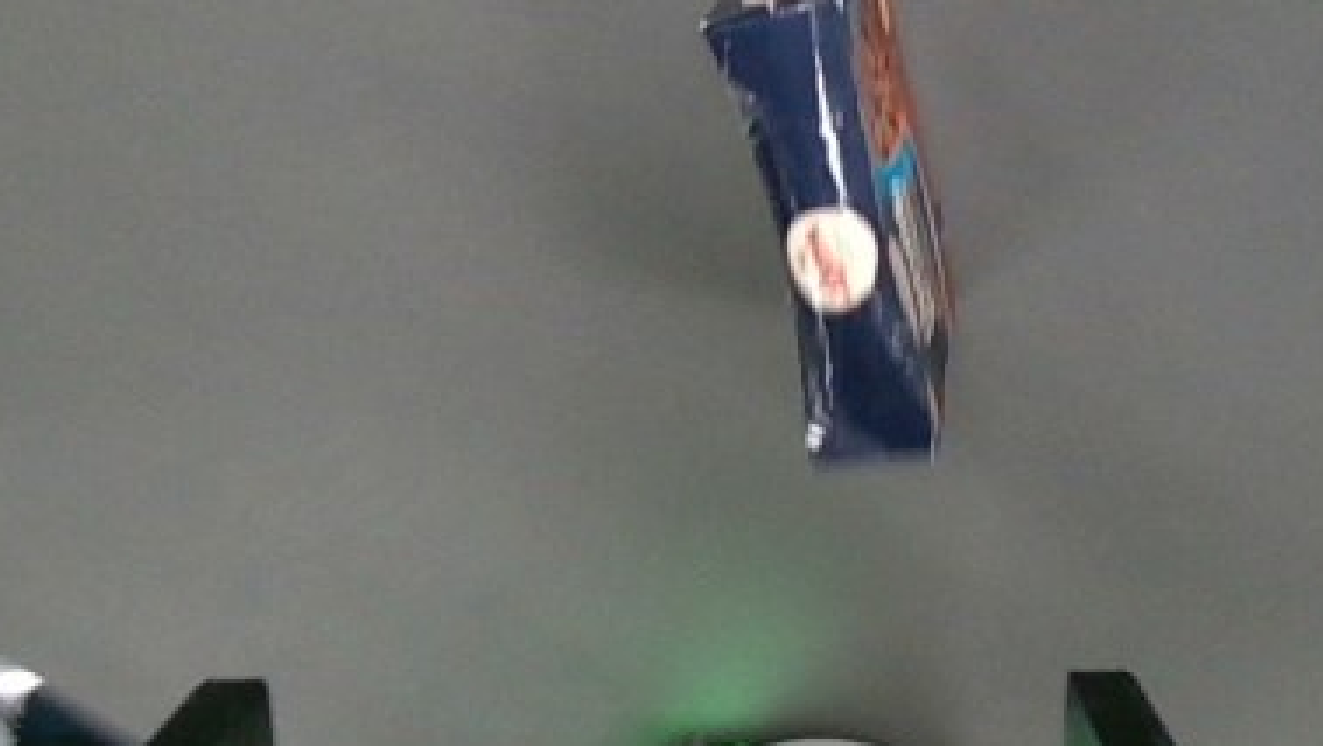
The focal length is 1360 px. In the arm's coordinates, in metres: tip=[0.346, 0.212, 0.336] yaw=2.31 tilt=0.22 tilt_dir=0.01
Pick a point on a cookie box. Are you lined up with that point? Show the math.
Cookie box: pixel (838, 197)
Spot straight below the gripper: (823, 184)
Gap right in the image: about 0.004 m
Gap up in the image: about -0.004 m
Image right, in the arm's axes = (cos(yaw), sin(yaw)) = (cos(2.31), sin(2.31)) = (-0.674, 0.739)
Image up, in the arm's axes = (-sin(yaw), cos(yaw)) = (-0.739, -0.674)
Move = gap right * image right + gap up * image up = 0.004 * (-0.674, 0.739) + (-0.004) * (-0.739, -0.674) = (0.000, 0.006) m
Goal = tip + move = (0.346, 0.212) + (0.000, 0.006) = (0.346, 0.218) m
Length of the move = sqrt(0.000^2 + 0.006^2) = 0.006 m
Lined up (within 0.02 m)? 0.006 < 0.02, so yes
